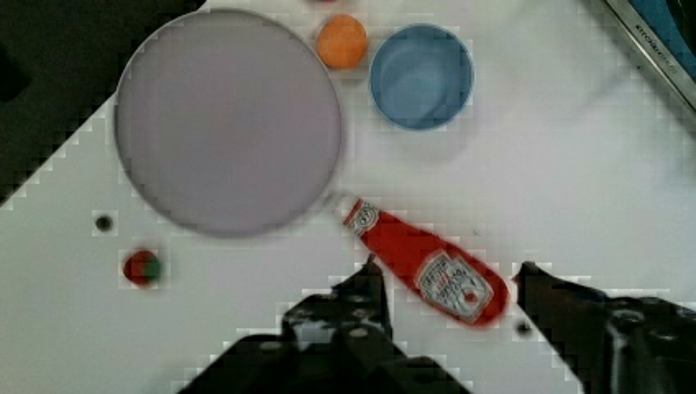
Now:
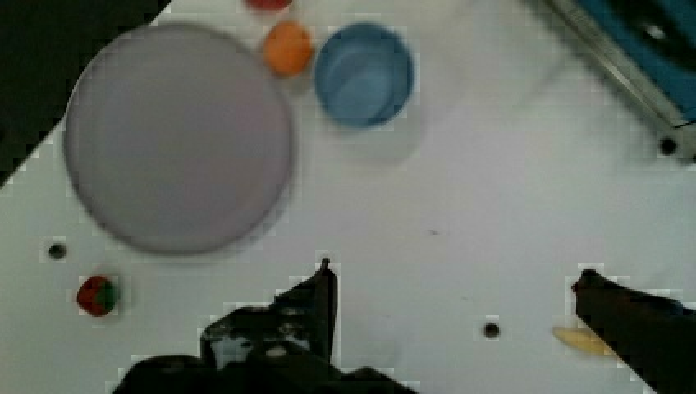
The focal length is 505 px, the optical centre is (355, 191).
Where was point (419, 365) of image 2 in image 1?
hidden
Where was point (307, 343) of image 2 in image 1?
on the gripper
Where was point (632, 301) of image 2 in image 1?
on the gripper
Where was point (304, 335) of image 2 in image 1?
on the gripper
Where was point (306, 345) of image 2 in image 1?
on the gripper
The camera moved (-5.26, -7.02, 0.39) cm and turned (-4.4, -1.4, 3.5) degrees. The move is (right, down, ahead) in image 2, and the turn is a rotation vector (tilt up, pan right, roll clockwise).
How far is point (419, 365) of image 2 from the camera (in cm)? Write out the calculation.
Match in image 1: hidden, so can't triangulate
Estimated depth ~ 56.8 cm
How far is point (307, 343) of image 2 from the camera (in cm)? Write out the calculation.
Match in image 1: it moves with the camera, so can't triangulate
Estimated depth ~ 11.0 cm
